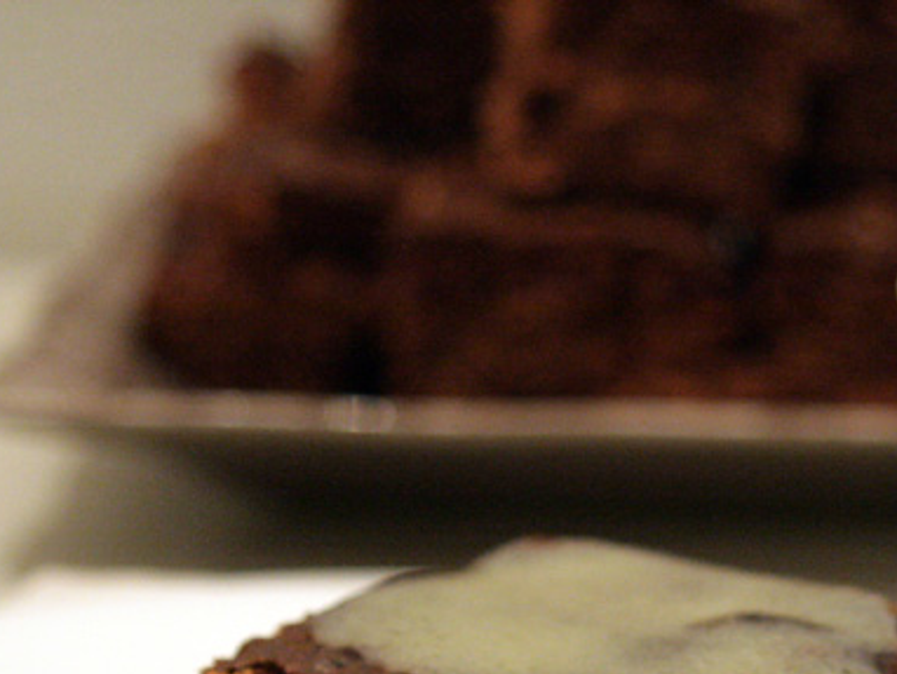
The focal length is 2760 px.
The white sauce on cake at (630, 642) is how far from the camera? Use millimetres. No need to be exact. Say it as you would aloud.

two hundred twenty-three millimetres

